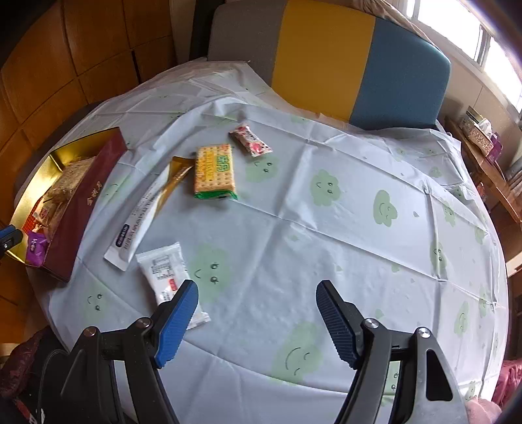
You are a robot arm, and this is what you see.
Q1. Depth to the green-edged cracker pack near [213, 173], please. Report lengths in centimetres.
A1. 24.0

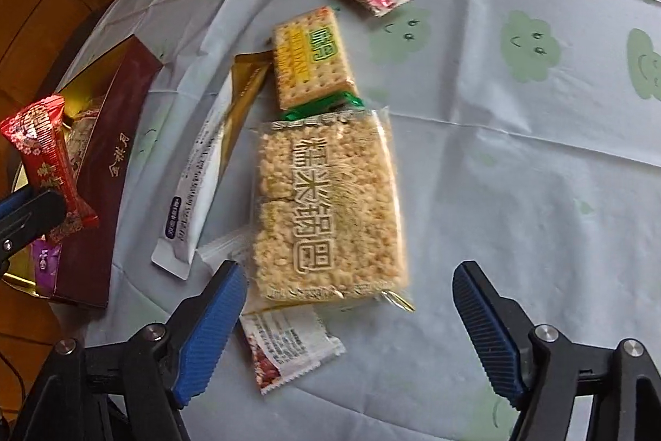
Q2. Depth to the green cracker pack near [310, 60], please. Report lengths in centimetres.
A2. 21.1

